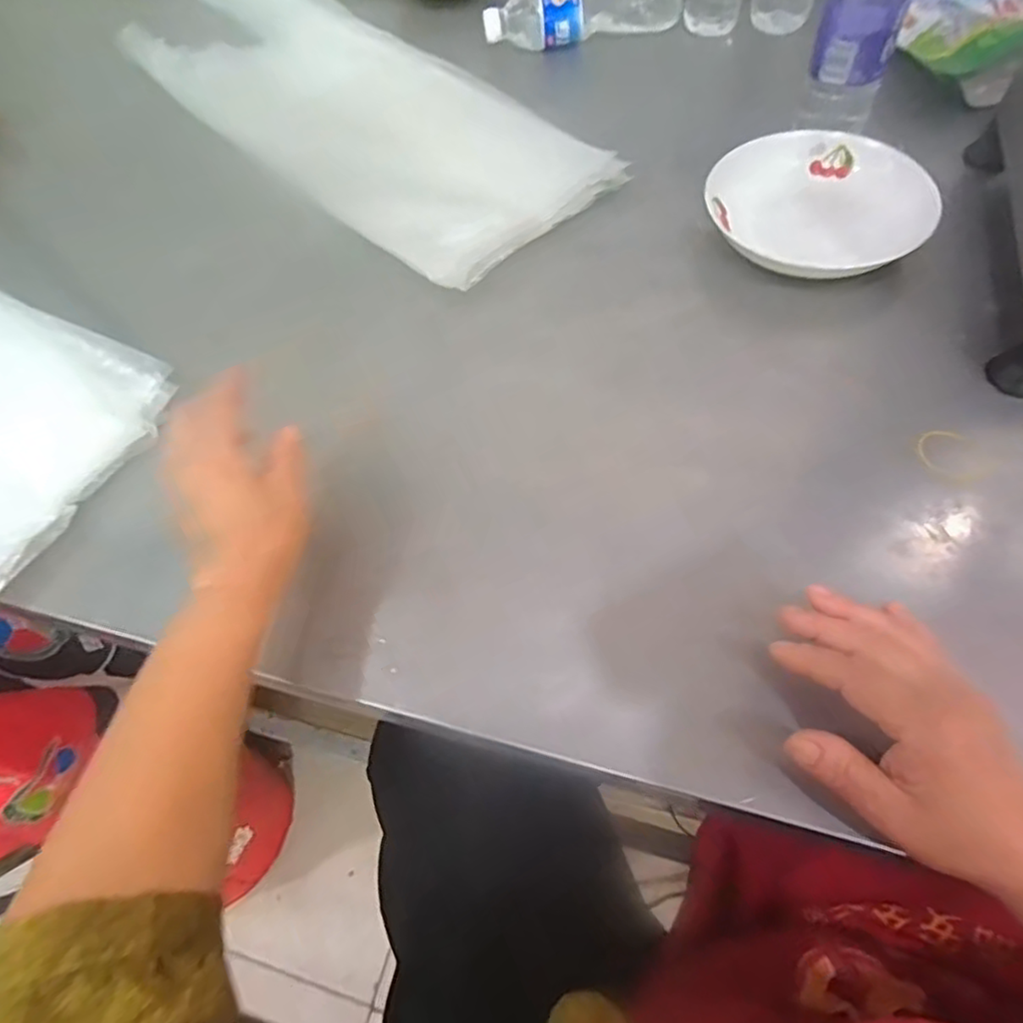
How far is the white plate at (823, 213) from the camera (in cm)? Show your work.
Endpoints: (705, 204), (942, 204)
Real size ≈ 20.4 cm
Size in pixels = 942 - 705 = 237 px
Focal length ≈ 630 px
Depth = focal length * real size / size in pixels = 630 * 20.4 / 237 = 54.2 cm
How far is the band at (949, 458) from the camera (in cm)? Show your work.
Endpoints: (916, 442), (993, 470)
Real size ≈ 5.6 cm
Size in pixels = sqrt((993 - 916)^2 + (470 - 442)^2) = 82 px
Depth = focal length * real size / size in pixels = 630 * 5.6 / 82 = 43.0 cm
